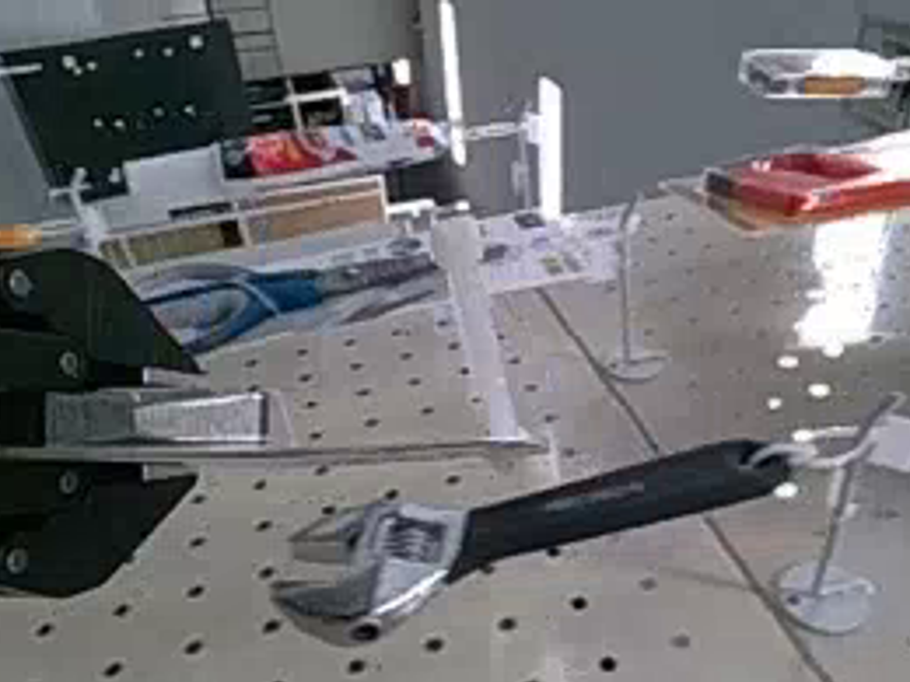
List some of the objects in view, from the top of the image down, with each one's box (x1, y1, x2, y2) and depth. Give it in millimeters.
1. black pegboard: [0, 21, 252, 199]; 4340 mm
2. blue-handled pliers: [144, 255, 438, 353]; 317 mm
3. black-handled adjustable wrench: [273, 441, 791, 644]; 197 mm

